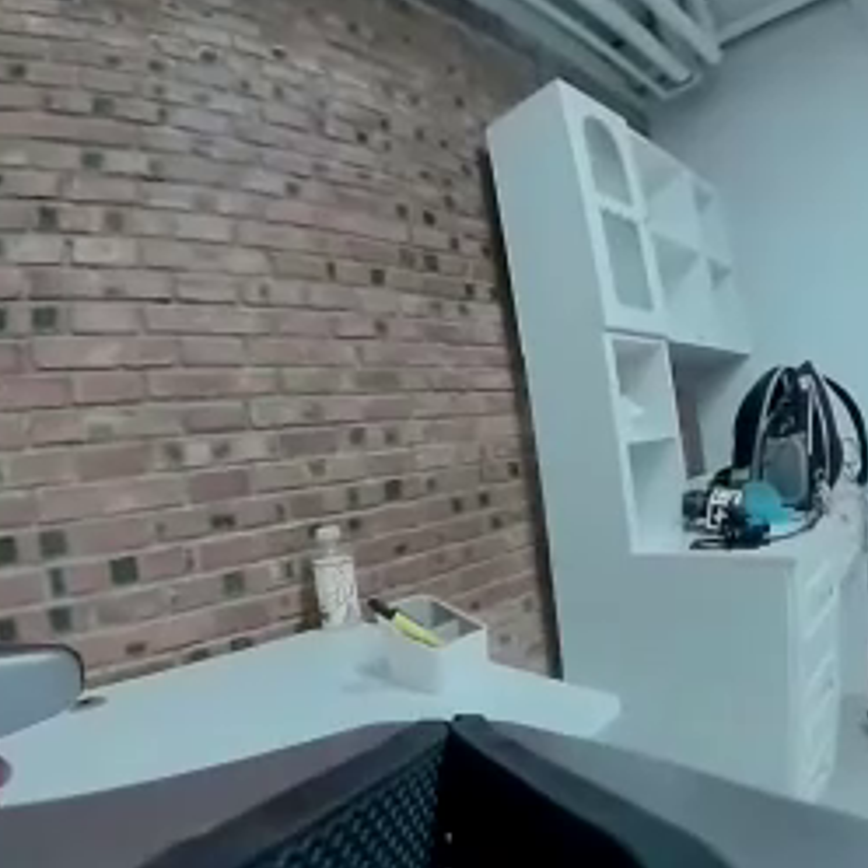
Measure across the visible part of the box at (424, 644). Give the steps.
Physical span ~ 12.4 cm
Endpoints: (385, 650), (486, 635)
Span in the image = sqrt((486 - 385)**2 + (650 - 635)**2) = 102 px
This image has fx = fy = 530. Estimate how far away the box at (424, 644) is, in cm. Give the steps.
Distance = focal length * physical span / span in the image = 530 * 12.4 / 102 = 64.4 cm
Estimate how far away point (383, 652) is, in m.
0.754
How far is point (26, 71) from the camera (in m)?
0.650
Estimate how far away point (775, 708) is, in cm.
88.9
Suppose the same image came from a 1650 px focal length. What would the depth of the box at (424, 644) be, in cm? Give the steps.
Distance = focal length * physical span / span in the image = 1650 * 12.4 / 102 = 200.6 cm
